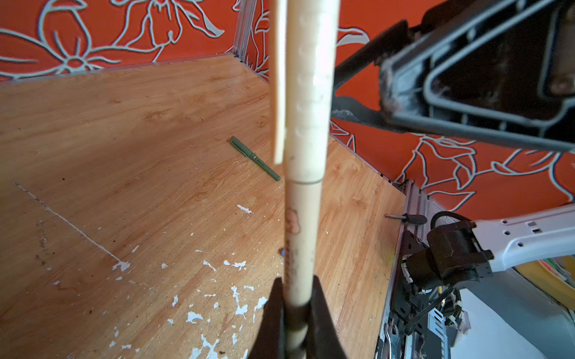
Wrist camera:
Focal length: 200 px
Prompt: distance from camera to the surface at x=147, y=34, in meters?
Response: approx. 0.483 meters

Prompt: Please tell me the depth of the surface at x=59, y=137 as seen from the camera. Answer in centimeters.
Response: approx. 31.3 centimeters

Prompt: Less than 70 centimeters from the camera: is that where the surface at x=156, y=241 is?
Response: yes

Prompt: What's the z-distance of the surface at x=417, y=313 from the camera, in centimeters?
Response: approx. 36.1 centimeters

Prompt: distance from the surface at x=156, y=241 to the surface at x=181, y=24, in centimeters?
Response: approx. 53.1 centimeters

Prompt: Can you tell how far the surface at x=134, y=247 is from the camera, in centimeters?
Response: approx. 26.8 centimeters

